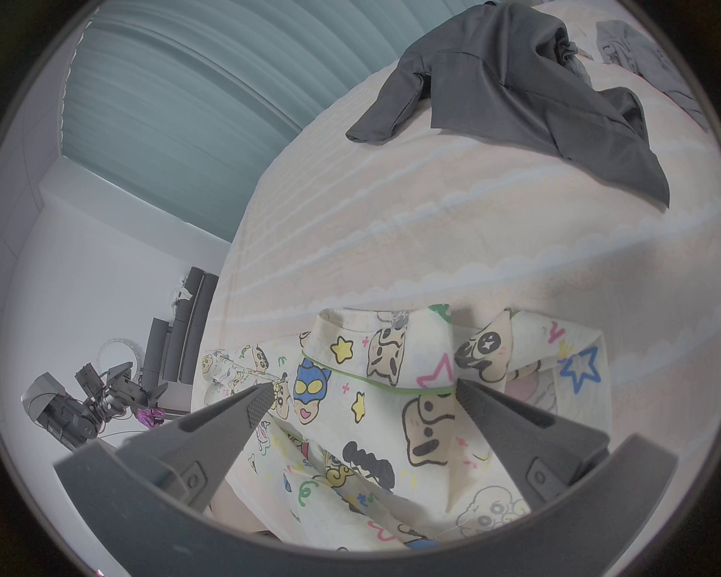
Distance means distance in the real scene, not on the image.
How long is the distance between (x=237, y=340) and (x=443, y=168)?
466 mm

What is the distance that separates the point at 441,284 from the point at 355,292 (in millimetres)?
86

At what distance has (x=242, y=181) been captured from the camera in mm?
1402

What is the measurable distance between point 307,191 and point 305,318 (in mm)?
305

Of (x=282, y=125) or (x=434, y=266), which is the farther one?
(x=282, y=125)

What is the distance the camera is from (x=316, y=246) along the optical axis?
0.908ft

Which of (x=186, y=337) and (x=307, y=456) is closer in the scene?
(x=307, y=456)

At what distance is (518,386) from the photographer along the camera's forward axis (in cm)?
8.6

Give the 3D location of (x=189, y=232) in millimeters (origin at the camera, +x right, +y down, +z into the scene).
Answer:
(-1940, -645, 1721)

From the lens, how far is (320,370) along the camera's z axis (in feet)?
0.518

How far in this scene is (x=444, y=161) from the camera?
0.177 meters

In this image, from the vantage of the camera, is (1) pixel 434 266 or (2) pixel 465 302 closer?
(2) pixel 465 302

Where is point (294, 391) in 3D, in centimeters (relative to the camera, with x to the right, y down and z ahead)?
(-6.1, 9.5, 16.4)

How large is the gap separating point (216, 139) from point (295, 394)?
178.5 cm

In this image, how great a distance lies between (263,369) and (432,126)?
388 mm

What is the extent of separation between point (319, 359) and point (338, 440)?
0.068m

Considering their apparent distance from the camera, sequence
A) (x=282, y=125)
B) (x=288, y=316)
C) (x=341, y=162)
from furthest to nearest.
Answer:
(x=282, y=125) > (x=341, y=162) > (x=288, y=316)

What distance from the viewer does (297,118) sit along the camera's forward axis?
988 millimetres

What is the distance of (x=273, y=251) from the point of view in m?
0.390

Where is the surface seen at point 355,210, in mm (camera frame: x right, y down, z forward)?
(-5, -104, 247)

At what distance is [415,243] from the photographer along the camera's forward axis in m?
0.168

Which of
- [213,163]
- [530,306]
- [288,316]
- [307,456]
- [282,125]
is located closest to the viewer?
[530,306]

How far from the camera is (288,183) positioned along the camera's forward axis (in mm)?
547
